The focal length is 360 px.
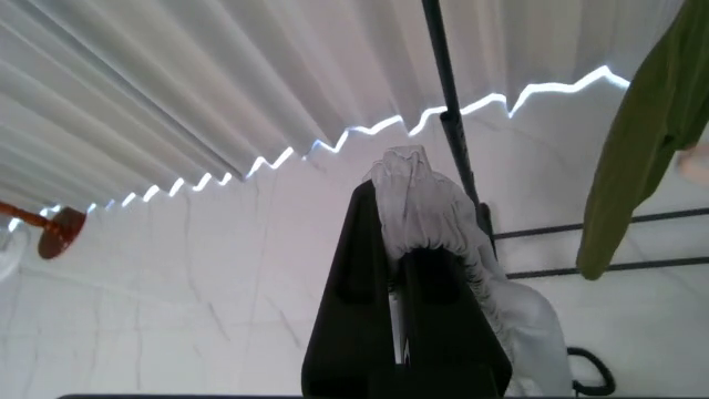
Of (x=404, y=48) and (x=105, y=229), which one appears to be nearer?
(x=404, y=48)

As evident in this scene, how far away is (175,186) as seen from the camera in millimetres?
2088

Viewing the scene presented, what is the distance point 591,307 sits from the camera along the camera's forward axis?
3.443 feet

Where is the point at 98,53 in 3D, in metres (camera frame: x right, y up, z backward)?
(-0.908, 0.524, -1.272)

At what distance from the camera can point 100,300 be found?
187.4 cm

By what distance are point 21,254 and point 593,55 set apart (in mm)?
3416

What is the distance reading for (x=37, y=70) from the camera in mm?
1341

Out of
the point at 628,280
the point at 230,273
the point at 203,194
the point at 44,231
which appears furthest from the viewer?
the point at 44,231

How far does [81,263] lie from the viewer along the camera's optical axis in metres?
2.099

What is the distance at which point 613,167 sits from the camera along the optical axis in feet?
1.709

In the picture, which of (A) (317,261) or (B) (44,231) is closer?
(A) (317,261)

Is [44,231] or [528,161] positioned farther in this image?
[44,231]

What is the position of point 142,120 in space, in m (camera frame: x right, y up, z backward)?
(-0.919, 0.351, -1.566)

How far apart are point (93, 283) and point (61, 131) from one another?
848mm

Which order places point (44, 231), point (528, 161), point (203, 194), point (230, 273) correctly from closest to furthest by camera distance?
point (528, 161), point (230, 273), point (203, 194), point (44, 231)

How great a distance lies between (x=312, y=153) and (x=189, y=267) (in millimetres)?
825

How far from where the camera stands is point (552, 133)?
1.344 metres

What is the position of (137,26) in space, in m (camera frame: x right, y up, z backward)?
(-0.716, 0.584, -1.191)

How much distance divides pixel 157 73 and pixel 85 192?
1.267 m

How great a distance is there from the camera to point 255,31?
4.015 ft

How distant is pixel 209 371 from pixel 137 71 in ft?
3.921

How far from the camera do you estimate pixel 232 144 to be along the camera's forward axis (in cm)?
172.9

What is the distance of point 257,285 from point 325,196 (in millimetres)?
488
